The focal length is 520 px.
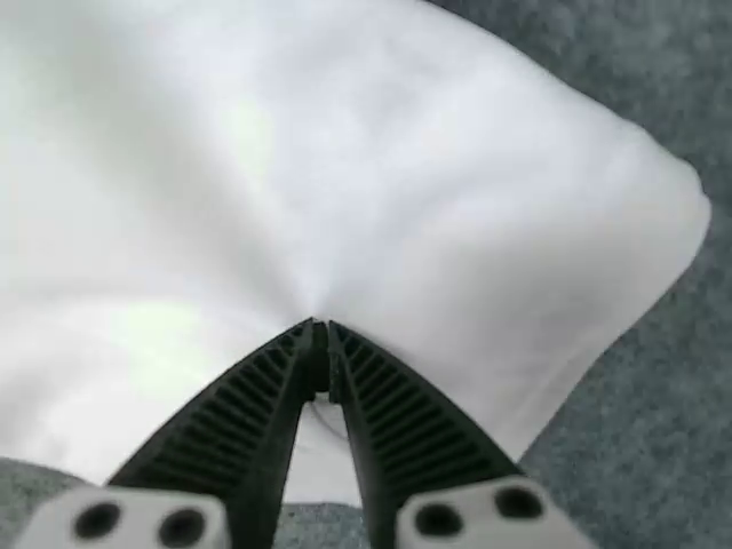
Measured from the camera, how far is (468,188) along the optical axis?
121 millimetres

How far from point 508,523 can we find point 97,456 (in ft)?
0.44

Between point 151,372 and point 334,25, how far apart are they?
0.10 m

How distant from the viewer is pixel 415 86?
11.3 centimetres

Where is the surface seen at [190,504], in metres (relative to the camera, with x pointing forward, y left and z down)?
(0.075, 0.024, 0.034)

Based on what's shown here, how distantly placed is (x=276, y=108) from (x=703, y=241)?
0.11 metres

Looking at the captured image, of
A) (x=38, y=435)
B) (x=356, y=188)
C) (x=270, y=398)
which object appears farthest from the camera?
(x=38, y=435)

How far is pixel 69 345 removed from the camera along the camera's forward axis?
0.14 metres

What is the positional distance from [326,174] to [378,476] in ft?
0.22

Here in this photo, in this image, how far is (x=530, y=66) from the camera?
0.370 ft

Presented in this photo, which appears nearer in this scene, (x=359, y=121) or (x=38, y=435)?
(x=359, y=121)

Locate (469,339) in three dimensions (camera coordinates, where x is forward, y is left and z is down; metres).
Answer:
(0.137, -0.029, 0.019)

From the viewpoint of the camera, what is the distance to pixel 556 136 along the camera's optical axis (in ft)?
0.38

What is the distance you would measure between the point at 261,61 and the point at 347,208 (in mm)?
38

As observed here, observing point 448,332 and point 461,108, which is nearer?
point 461,108

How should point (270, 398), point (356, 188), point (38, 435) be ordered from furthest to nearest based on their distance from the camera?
point (38, 435)
point (356, 188)
point (270, 398)

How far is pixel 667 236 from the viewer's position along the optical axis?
0.401ft

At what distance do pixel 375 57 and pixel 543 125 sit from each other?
0.129 feet

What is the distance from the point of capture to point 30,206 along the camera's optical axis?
0.425ft

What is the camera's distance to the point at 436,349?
0.14 m

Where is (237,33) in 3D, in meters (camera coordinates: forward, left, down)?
(0.112, 0.026, -0.050)

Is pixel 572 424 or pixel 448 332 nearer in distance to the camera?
pixel 448 332

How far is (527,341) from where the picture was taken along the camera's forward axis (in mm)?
137
